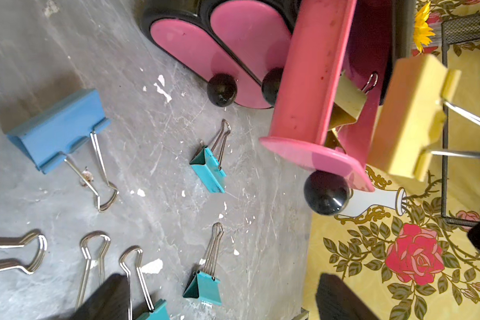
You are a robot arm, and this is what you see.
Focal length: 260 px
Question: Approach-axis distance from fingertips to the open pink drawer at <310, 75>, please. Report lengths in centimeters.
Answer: 6.4 centimeters.

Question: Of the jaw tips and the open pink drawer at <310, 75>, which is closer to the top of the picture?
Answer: The open pink drawer at <310, 75>.

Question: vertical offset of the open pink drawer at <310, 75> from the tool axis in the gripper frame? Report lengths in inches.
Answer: Up by 2.2 inches.

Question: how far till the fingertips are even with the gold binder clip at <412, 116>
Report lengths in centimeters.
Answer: 5.5 centimeters.

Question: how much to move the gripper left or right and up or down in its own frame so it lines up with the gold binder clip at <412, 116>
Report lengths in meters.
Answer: Right by 0.092 meters, up by 0.041 meters.

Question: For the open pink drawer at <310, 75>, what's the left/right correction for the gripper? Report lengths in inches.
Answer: Right by 1.7 inches.

